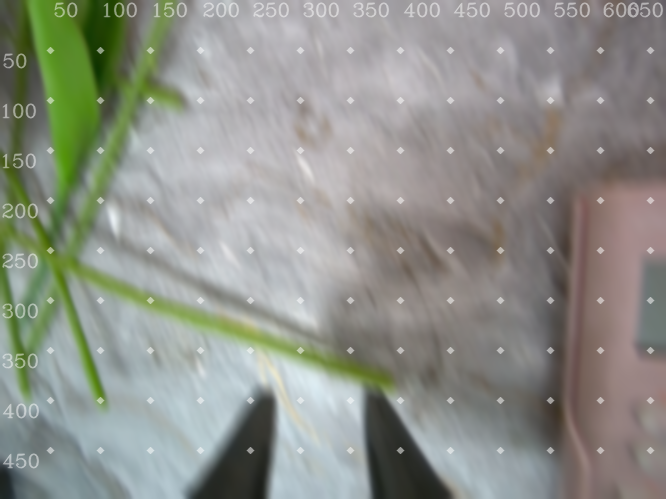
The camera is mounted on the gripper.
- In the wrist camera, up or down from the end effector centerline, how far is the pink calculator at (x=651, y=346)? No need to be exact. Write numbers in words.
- up thirty-five millimetres
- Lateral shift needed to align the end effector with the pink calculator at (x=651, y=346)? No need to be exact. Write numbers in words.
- right eighty-three millimetres
